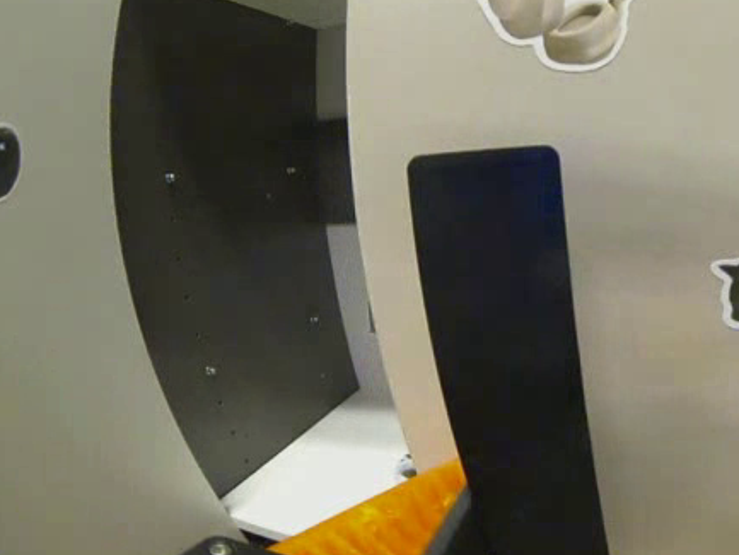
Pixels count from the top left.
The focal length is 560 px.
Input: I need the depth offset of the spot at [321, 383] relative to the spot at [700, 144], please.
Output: Approx. 44.2 cm
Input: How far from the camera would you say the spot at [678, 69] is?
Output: Approx. 12.6 cm
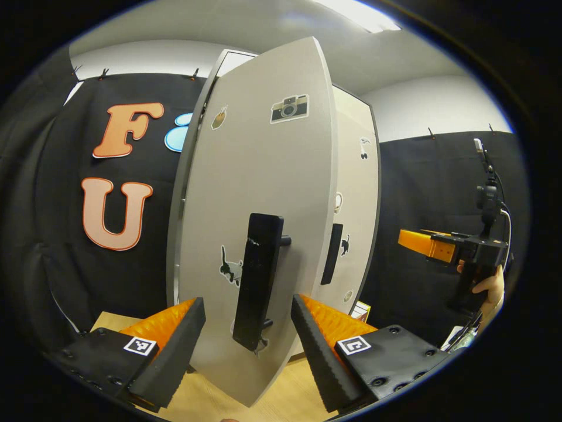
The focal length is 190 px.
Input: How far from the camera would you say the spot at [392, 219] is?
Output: Approx. 116.1 cm
